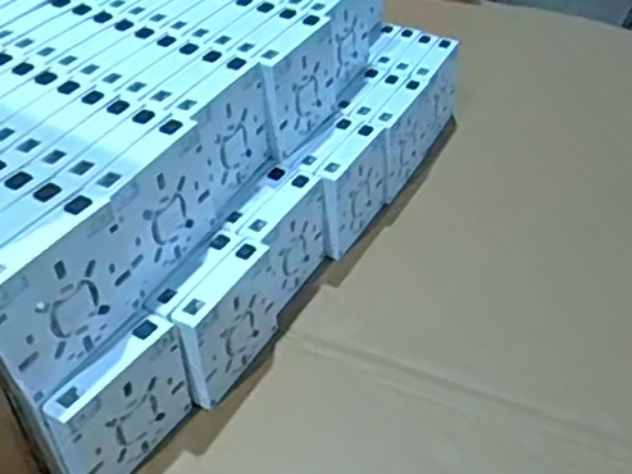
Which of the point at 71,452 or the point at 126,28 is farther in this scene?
the point at 126,28

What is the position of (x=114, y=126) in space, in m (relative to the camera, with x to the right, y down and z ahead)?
(-0.124, -0.069, 0.468)

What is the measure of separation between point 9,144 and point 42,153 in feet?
0.074

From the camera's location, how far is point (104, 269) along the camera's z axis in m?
0.430

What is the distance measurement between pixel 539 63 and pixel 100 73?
698mm

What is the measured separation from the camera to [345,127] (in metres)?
0.618

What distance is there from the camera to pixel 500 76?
1085 mm

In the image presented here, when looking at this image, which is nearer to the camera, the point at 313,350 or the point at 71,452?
the point at 71,452

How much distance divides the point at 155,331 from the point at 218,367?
0.208ft

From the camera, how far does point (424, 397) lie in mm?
515

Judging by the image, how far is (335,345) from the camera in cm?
55.9

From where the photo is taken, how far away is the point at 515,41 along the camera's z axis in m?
1.022

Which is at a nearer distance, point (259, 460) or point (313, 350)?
point (259, 460)

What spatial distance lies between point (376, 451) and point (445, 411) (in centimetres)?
5.7

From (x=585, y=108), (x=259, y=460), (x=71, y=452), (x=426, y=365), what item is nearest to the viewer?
(x=71, y=452)

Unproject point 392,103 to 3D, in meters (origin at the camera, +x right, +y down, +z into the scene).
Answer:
(0.068, -0.118, 0.646)

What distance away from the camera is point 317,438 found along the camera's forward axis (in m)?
0.494

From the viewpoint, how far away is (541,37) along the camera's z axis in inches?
38.86

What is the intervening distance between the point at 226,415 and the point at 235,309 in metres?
0.074

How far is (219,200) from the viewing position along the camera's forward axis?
526 millimetres

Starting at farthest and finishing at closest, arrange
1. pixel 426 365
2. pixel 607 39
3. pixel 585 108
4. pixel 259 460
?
pixel 585 108 → pixel 607 39 → pixel 426 365 → pixel 259 460

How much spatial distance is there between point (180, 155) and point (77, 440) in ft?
0.577

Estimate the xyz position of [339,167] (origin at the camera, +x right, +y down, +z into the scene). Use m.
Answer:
(0.019, -0.055, 0.581)
